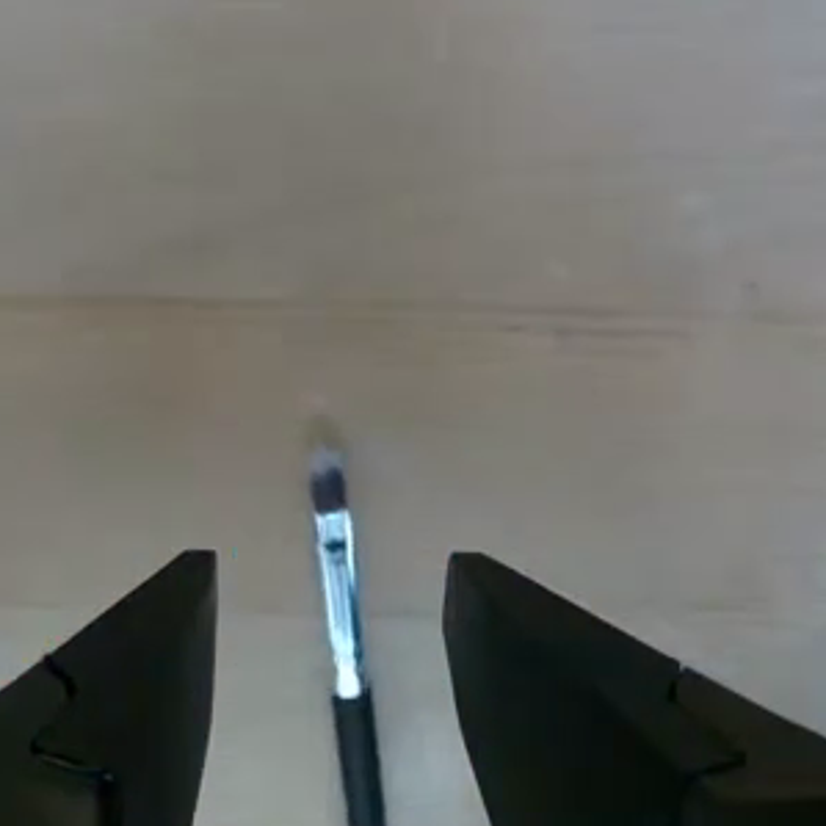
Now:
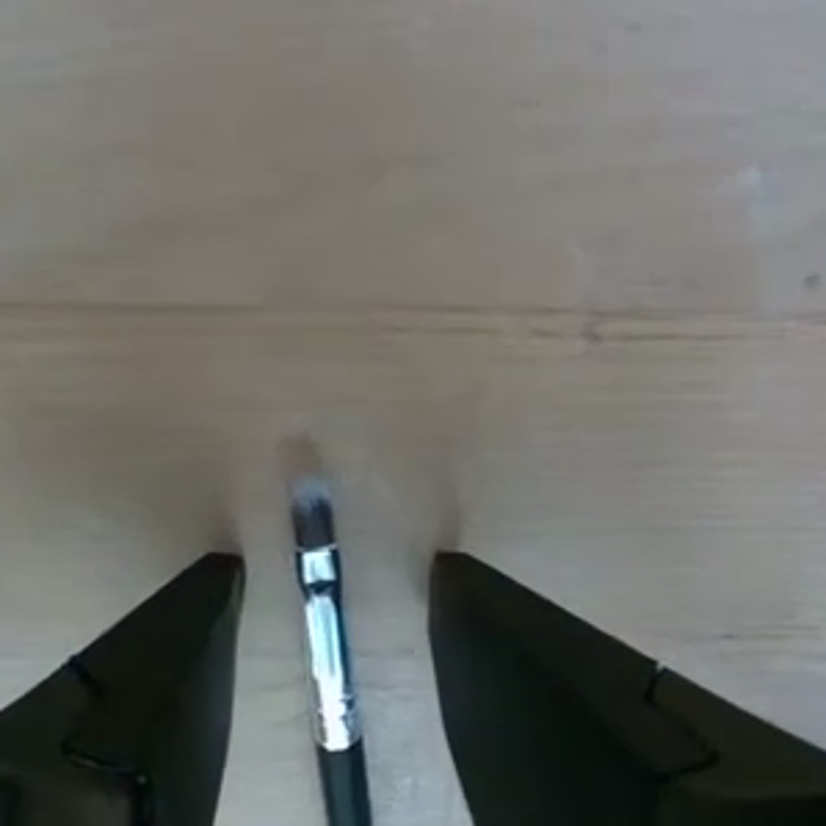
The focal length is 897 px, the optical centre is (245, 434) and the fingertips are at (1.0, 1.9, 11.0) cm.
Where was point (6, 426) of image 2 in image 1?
[71, 403]
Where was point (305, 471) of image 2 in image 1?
[321, 445]
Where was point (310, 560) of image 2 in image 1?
[325, 522]
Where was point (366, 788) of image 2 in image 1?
[376, 748]
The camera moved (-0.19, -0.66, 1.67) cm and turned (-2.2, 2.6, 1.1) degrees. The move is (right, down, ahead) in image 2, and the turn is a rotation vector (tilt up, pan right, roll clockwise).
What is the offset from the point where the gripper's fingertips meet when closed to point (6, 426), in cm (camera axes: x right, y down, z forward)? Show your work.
Match in image 1: (71, 403)
Lens distortion: small
Corrected for the turn = (71, 403) rotated by (2.2, -2.6, -1.1) degrees = (27, 372)
Disparity in y = 372 - 426 = -54 px
Pixels from centre = 372 - 434 = -62 px
Depth = (focal length · move down - pixels from centre · move ahead) / disparity = (897 · (-0.66) - (-62) · 1.67) / (-54) = (-592.02 - (-103.54)) / (-54) = -488.48 / (-54) = 9.0 cm
Right of the camera = (x - centre x) · depth / focal length = (6 - 245) · 9.0 / 897 = -2.4 cm
Down from the camera = (y - centre y) · depth / focal length = (426 - 434) · 9.0 / 897 = -0.1 cm
Offset = (right, down, depth) - fingertips = (-2.4, -0.1, 9.0) - (1.0, 1.9, 11.0) = (-3.4, -2.0, -2.0) cm
Between the fingers? no
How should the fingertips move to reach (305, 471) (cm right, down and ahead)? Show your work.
Match in image 1: (321, 445)
Lens distortion: small
Corrected for the turn = (321, 445) rotated by (2.2, -2.6, -1.1) degrees = (280, 409)
Disparity in y = 409 - 471 = -62 px
Pixels from centre = 409 - 434 = -25 px
Depth = (focal length · move down - pixels from centre · move ahead) / disparity = (897 · (-0.66) - (-25) · 1.67) / (-62) = (-592.02 - (-41.75)) / (-62) = -550.27 / (-62) = 8.9 cm
Right of the camera = (x - centre x) · depth / focal length = (305 - 245) · 8.9 / 897 = 0.6 cm
Down from the camera = (y - centre y) · depth / focal length = (471 - 434) · 8.9 / 897 = 0.4 cm
Offset = (right, down, depth) - fingertips = (0.6, 0.4, 8.9) - (1.0, 1.9, 11.0) = (-0.4, -1.5, -2.1) cm
Between the fingers? no
